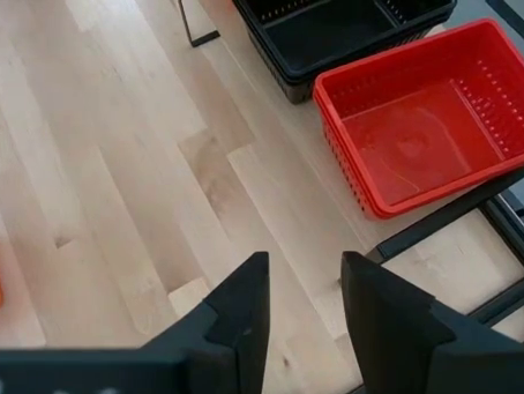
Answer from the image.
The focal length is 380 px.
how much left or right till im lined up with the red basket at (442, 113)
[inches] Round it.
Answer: 6 inches right
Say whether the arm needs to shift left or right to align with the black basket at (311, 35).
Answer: right
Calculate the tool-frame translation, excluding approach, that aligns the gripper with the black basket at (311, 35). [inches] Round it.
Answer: 1 inch right / 3 inches up
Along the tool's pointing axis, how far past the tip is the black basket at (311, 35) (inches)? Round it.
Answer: 12 inches
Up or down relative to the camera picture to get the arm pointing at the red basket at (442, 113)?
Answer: up
